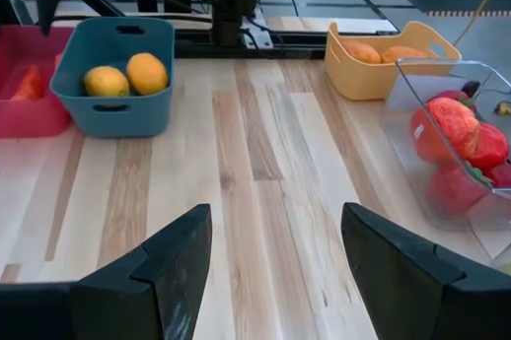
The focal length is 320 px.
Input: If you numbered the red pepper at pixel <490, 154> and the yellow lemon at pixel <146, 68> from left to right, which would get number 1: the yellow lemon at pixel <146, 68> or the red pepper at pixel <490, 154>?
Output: the yellow lemon
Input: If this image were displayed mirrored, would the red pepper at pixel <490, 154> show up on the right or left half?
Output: left
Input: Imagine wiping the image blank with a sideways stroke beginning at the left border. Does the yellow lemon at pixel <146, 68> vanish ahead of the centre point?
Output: yes
